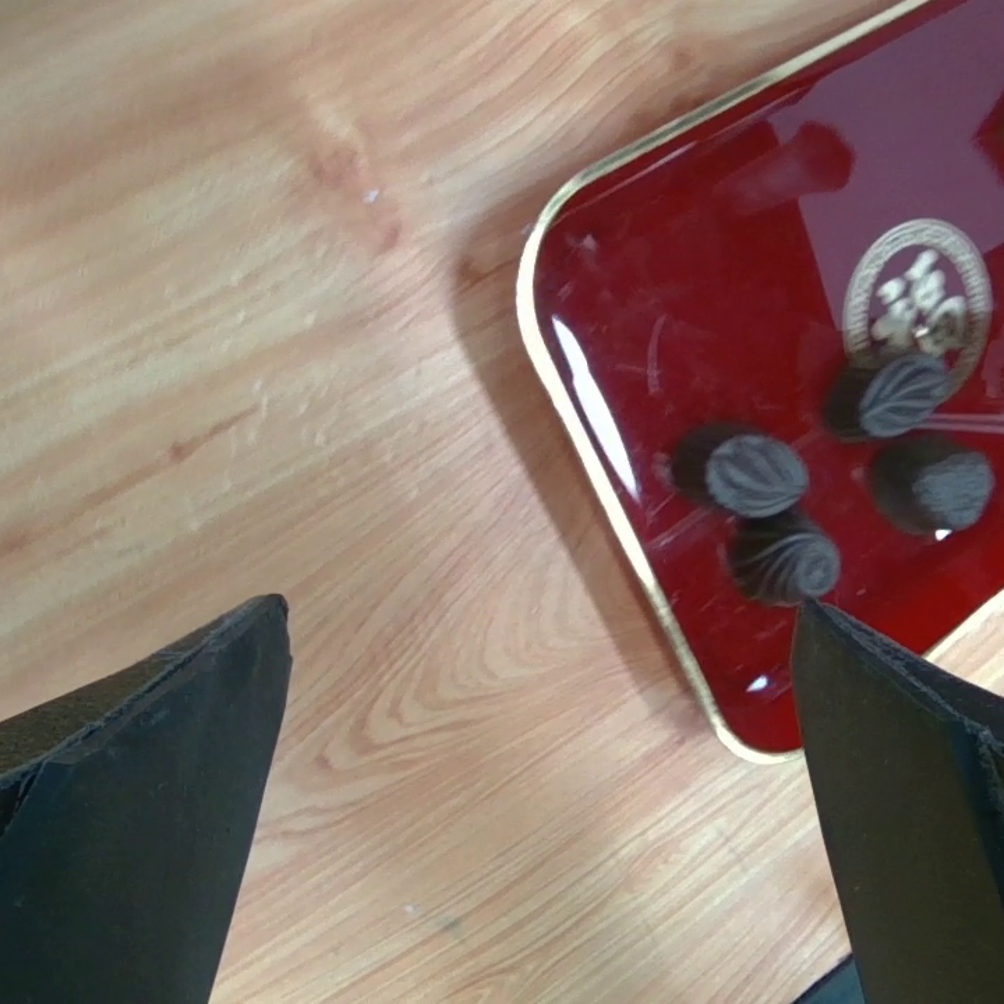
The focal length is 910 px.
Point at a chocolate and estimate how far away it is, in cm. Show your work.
Location: (738, 469)
Edges: (675, 447), (803, 491)
Size in the image = √((803 - 675)² + (491 - 447)²) = 135 px
Actual size ≈ 3.6 cm
Depth = focal length · actual size / size in the image = 910 · 3.6 / 135 = 24.3 cm
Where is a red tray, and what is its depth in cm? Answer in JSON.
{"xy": [695, 269], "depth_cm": 23.4}
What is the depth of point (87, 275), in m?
0.181
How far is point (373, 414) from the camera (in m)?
0.209
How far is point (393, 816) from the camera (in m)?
0.229
